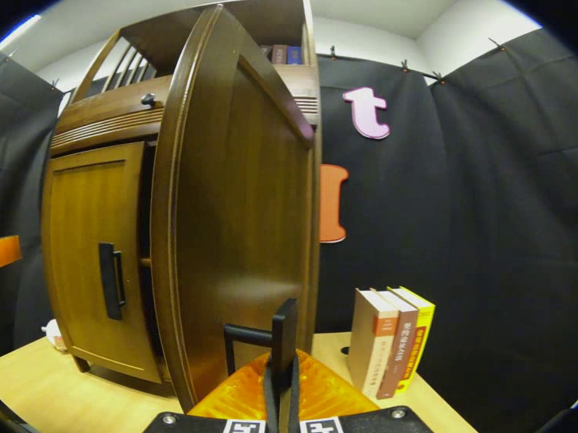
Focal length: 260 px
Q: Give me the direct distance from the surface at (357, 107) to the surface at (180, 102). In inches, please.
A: About 40.3 inches
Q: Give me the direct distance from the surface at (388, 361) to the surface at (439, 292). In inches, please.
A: About 26.4 inches
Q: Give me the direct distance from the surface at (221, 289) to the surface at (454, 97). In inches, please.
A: About 54.6 inches
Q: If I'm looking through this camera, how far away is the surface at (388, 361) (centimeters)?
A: About 42.7 centimeters
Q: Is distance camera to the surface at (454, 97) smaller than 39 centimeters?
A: No
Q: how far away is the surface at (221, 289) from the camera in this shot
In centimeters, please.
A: About 16.2 centimeters
